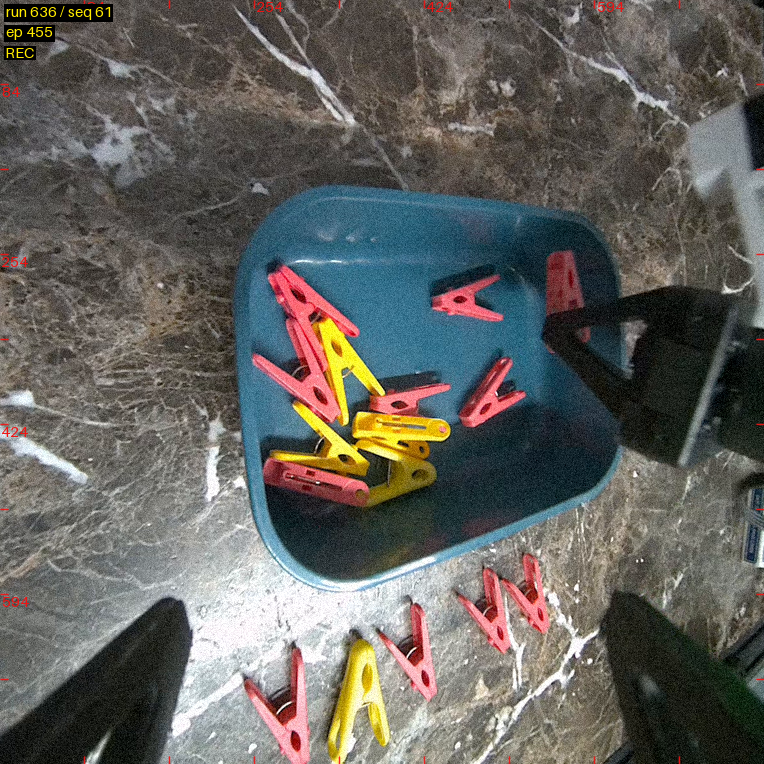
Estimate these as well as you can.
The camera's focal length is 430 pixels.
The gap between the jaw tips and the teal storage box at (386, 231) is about 0.183 m.
